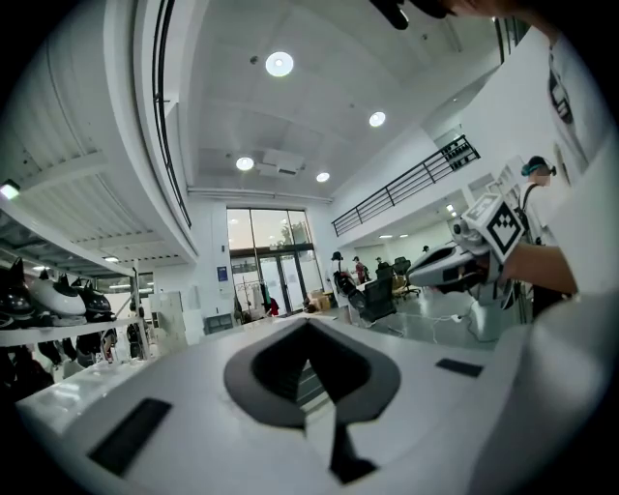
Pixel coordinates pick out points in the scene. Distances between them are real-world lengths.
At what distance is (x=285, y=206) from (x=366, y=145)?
4.050 meters

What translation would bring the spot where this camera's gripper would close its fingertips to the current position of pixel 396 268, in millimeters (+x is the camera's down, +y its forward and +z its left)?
(522, 3503, -2405)

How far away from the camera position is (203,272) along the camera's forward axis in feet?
12.294

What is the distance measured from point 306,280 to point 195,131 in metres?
6.165

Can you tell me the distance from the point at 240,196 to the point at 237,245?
5.851ft

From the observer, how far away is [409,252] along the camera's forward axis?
6556mm

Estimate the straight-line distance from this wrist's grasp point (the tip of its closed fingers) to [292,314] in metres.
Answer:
5.514

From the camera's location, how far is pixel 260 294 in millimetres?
4337

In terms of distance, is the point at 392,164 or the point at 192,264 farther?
the point at 392,164

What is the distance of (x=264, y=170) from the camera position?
4604 mm

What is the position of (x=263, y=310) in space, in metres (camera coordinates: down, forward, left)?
(2.040, 4.347, 1.416)

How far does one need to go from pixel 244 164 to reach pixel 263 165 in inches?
29.81

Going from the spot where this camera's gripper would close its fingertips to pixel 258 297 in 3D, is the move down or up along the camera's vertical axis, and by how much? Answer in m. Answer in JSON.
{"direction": "down", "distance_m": 1.521}

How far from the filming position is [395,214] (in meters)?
4.476

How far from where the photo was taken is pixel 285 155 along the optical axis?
4238 millimetres

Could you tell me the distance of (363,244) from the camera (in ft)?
22.236

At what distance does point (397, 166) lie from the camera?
13.892ft

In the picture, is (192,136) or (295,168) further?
(295,168)

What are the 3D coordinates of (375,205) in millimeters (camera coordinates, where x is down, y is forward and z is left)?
(-1570, 5050, -2539)

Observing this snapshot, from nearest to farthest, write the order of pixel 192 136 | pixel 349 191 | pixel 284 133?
1. pixel 192 136
2. pixel 284 133
3. pixel 349 191

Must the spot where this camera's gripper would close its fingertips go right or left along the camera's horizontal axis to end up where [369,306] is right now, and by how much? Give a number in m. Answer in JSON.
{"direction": "right", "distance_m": 0.899}

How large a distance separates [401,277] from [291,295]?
3.743 metres

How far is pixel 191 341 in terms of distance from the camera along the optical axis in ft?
8.766

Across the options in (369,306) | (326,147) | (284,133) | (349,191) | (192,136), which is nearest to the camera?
(369,306)

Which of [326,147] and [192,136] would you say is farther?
[326,147]

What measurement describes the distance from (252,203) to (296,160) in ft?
7.411

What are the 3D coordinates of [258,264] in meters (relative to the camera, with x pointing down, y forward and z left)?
(0.609, 4.997, 1.739)
